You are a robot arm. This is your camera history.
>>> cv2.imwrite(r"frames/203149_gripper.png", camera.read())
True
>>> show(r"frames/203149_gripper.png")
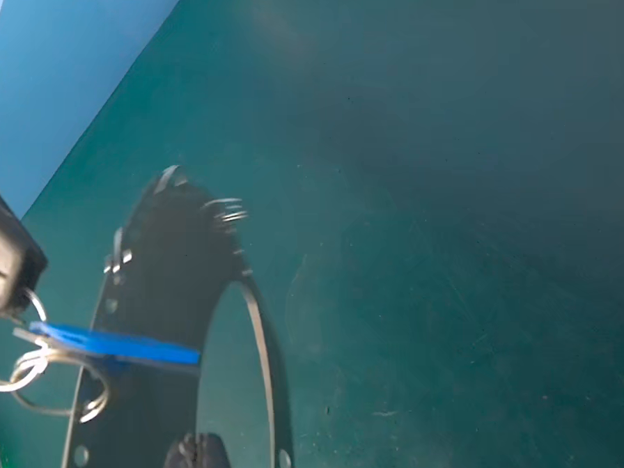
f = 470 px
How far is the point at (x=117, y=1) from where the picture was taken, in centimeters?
Approximately 64.1 cm.

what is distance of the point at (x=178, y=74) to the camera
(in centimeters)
Maybe 58.0 cm.

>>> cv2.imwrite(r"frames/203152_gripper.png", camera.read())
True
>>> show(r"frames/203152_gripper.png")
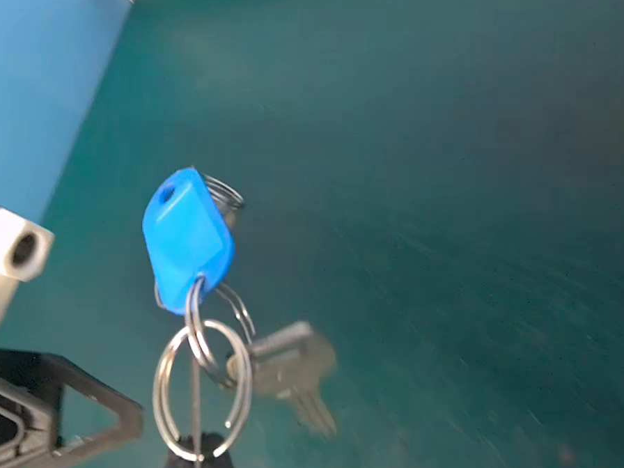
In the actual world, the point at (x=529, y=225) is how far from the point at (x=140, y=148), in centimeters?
Roughly 42.6 cm.

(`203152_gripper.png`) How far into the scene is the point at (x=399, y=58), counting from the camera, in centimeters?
38.4 cm.

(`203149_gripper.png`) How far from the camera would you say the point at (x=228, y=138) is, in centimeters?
The camera is 47.3 cm from the point at (x=228, y=138).

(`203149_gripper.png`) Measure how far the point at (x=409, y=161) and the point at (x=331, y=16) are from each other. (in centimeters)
Around 20.5 cm.

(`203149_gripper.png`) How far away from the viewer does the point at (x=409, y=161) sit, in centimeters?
Somewhere near 36.7 cm.

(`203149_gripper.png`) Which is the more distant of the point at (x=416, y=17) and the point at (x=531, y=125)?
Looks like the point at (x=416, y=17).

